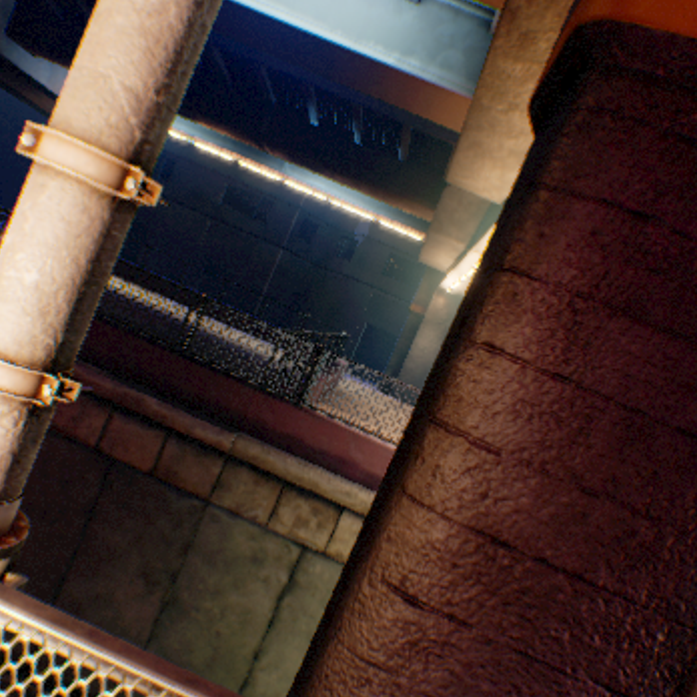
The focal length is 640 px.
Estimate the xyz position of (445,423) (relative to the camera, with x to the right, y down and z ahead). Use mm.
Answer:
(461, 359, 3043)

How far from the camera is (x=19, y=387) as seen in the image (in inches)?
48.2

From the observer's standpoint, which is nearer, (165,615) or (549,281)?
(549,281)

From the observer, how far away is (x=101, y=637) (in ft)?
4.35

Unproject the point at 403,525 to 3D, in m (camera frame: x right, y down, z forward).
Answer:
(0.26, 0.85, 3.05)

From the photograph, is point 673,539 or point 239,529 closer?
point 673,539

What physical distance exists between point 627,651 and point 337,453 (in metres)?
9.52

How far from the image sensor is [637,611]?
2.90 meters

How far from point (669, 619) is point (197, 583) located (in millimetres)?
10950

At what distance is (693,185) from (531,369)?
3.53 ft

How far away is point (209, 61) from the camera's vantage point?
2279 cm

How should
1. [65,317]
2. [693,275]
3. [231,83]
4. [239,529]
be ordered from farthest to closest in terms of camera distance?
1. [231,83]
2. [239,529]
3. [693,275]
4. [65,317]

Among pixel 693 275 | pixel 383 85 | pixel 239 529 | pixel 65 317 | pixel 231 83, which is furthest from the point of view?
pixel 231 83

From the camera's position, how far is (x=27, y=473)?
4.34 feet

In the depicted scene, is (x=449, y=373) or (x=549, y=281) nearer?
(x=549, y=281)

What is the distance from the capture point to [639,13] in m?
2.85

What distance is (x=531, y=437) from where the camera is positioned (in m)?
2.92

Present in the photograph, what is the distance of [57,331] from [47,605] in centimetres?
59

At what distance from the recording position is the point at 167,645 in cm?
1241

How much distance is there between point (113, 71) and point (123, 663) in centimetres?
115

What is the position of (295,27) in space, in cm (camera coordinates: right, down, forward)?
(-103, -624, 1253)

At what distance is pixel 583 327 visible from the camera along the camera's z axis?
2898mm

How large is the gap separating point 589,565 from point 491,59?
7.49 m
